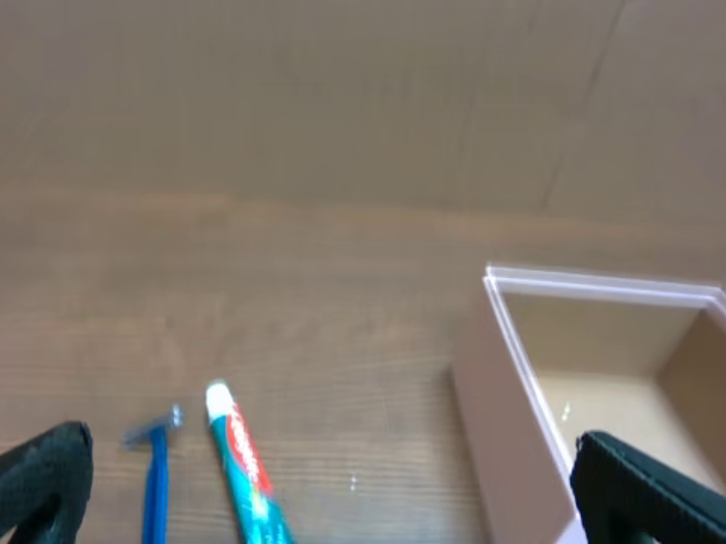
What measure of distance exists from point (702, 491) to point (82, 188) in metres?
0.67

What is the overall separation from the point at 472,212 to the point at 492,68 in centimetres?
18.5

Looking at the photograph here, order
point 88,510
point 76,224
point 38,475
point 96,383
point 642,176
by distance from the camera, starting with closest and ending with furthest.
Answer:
point 38,475
point 88,510
point 96,383
point 76,224
point 642,176

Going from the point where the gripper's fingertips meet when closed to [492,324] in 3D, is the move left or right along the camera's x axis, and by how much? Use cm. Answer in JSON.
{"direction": "right", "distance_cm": 9.5}

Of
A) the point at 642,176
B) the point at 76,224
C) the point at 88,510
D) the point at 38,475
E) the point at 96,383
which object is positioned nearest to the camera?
the point at 38,475

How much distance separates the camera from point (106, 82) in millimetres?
523

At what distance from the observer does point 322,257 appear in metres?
0.54

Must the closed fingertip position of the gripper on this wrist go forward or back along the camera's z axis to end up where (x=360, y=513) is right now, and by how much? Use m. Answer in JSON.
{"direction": "forward", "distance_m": 0.215}

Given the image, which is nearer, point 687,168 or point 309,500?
point 309,500

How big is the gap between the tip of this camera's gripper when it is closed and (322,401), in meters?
0.29

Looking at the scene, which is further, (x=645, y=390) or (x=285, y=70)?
(x=285, y=70)

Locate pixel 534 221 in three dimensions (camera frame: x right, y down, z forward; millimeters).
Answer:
(230, -68, 675)

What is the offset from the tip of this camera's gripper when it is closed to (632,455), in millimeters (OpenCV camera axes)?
(50, -4, -13)

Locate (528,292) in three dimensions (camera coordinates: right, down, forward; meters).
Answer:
(0.126, 0.016, 0.381)

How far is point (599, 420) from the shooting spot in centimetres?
40.3

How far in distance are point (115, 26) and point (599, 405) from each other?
588 mm

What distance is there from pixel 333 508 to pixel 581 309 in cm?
24.1

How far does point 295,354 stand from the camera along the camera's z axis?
0.42 m

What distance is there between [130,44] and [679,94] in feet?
2.13

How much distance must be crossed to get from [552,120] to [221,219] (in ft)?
1.39

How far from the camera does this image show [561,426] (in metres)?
0.39

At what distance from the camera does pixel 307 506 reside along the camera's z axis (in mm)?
308

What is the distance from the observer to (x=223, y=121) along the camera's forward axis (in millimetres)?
567

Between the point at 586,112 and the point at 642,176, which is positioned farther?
the point at 642,176

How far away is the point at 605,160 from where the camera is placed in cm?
66.8

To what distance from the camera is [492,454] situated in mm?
322

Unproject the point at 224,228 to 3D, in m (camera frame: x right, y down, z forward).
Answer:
(-0.160, -0.050, 0.559)
